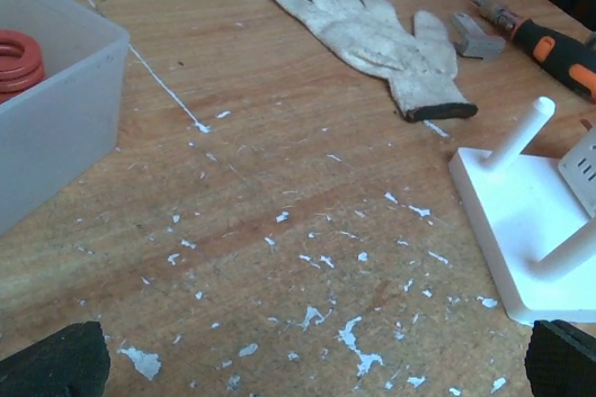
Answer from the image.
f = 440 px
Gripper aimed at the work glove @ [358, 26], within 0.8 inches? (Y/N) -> N.
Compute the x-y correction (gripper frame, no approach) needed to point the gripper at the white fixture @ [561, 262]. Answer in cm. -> Move the gripper 12.9 centimeters to the right and 6.3 centimeters down.
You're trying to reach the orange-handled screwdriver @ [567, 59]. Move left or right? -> The orange-handled screwdriver @ [567, 59]? right.
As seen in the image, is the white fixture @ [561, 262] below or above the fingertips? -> The white fixture @ [561, 262] appears above the fingertips in the image.
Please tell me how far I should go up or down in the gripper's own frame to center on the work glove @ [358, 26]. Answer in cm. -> The gripper's vertical error to the work glove @ [358, 26], expressed in its own frame, is 3.4 centimeters up.
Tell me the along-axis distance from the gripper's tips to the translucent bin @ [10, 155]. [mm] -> The translucent bin @ [10, 155] is 84 millimeters ahead.
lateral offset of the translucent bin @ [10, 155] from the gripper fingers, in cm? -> That's 11.8 centimeters to the left.
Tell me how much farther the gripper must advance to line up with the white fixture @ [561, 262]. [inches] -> About 4.8 inches along the axis.
